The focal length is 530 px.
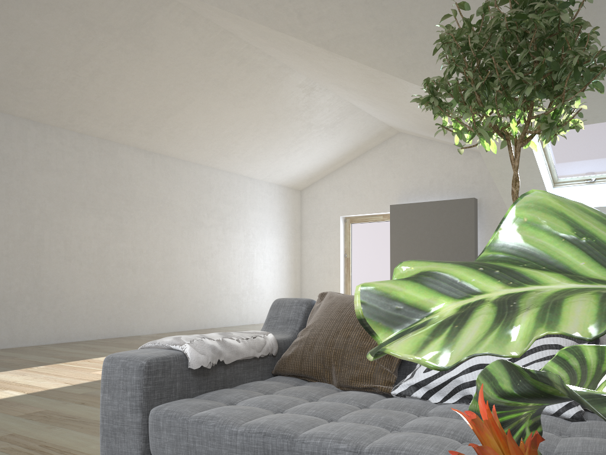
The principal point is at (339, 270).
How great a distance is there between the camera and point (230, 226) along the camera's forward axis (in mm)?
9446

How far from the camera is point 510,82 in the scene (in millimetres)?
2028

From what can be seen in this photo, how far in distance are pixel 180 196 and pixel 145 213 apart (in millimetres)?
766

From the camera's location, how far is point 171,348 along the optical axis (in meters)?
1.65

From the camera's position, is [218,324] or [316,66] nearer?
[316,66]

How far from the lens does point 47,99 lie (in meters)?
6.20

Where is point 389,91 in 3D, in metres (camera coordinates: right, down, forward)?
(0.62, -2.22, 6.51)

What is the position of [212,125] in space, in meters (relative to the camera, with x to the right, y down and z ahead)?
(-1.90, -2.17, 7.84)

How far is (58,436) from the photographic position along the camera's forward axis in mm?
2586

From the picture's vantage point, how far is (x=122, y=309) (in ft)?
24.7

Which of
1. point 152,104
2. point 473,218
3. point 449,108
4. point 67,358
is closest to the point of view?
point 449,108

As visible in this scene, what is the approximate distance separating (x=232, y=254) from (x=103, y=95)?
3676 mm

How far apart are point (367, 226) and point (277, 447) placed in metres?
9.60

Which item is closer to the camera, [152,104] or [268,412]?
[268,412]

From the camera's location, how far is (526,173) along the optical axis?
22.3 ft

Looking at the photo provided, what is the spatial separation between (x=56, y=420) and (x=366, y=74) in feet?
15.5

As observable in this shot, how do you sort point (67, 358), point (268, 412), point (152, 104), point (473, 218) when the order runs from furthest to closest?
point (473, 218) > point (152, 104) > point (67, 358) > point (268, 412)

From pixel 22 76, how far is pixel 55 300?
268 centimetres

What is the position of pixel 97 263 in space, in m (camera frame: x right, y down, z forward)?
(-3.31, -0.10, 7.19)

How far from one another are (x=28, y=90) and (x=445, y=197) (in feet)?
21.8

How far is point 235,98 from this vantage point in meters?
7.39

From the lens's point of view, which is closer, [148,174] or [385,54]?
[385,54]

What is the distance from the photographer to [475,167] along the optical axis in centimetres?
937
